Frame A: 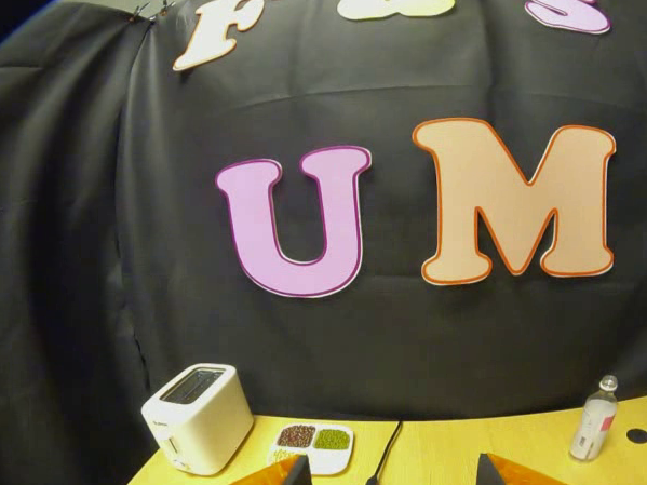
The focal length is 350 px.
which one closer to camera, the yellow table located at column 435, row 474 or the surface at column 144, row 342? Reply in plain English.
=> The yellow table located at column 435, row 474 is nearer.
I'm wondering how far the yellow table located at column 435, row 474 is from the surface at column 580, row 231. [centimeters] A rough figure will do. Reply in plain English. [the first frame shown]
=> About 53 centimetres apart.
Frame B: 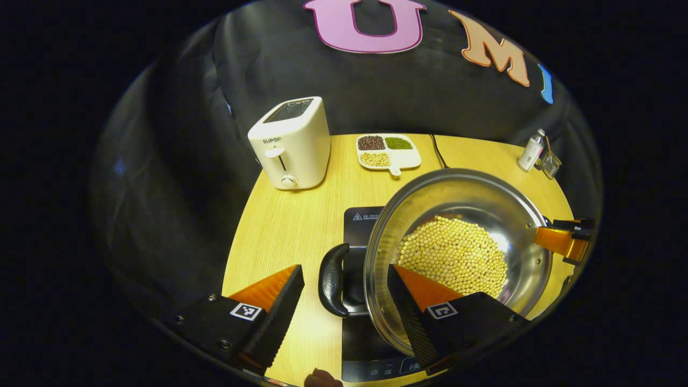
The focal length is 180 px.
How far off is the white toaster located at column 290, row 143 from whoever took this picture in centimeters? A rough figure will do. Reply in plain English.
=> Looks like 27 centimetres.
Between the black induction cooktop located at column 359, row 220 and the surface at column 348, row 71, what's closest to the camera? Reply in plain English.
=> The nearer one is the black induction cooktop located at column 359, row 220.
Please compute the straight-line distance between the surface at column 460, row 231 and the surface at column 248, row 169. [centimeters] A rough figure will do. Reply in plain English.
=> Around 65 centimetres.
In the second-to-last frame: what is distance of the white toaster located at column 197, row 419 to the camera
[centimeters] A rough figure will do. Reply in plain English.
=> Close to 48 centimetres.
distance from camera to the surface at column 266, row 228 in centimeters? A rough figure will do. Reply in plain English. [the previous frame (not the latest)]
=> Estimated at 63 centimetres.
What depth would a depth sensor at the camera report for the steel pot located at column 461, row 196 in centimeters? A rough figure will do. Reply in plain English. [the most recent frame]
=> Close to 21 centimetres.
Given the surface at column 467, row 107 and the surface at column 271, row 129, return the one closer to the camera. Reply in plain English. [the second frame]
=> It's the surface at column 271, row 129.
